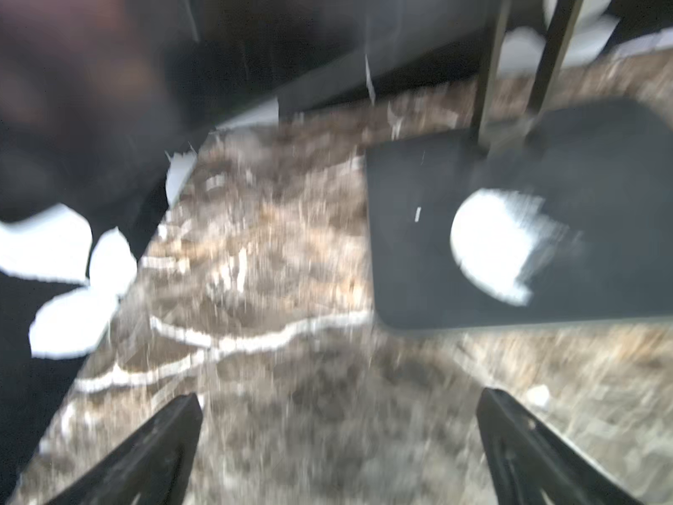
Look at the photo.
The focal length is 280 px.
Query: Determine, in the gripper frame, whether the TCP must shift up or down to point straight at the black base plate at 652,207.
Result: Up
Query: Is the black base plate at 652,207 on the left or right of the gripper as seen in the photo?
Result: Right
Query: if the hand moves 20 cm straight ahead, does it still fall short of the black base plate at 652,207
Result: No
